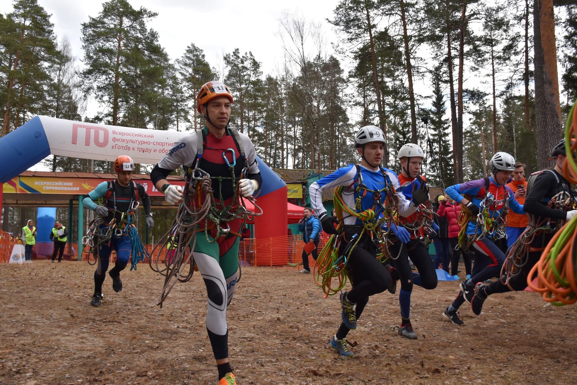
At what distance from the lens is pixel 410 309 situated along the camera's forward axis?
22.6ft

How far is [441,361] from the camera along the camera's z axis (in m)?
4.17

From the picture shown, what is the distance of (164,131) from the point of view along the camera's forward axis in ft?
55.3

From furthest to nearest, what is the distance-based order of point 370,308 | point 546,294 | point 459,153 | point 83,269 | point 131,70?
point 131,70, point 459,153, point 83,269, point 370,308, point 546,294

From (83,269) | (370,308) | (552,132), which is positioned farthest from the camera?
(83,269)

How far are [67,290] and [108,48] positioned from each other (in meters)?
22.3

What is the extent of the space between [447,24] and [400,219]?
19.6 metres

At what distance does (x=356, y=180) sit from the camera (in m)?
4.53

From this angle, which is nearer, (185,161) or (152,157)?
(185,161)

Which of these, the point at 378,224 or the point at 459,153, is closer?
the point at 378,224

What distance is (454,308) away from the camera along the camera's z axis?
19.2 feet

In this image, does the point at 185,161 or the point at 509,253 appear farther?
the point at 509,253

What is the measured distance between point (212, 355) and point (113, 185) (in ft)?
11.9

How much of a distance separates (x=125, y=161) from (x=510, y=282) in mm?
5505

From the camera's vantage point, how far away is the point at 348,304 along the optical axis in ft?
14.3

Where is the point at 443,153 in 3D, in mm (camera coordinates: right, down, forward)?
(13476, -3401, 37594)

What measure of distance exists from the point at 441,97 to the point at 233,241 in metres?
24.9

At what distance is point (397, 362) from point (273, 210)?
30.3 feet

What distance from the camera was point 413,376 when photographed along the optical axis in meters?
3.75

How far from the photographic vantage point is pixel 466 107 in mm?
25469

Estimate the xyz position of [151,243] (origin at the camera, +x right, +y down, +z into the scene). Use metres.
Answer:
(-10.24, 3.78, 32.31)

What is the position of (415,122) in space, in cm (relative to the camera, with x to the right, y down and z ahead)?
(694, -382, 2366)

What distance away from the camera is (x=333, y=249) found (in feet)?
15.1
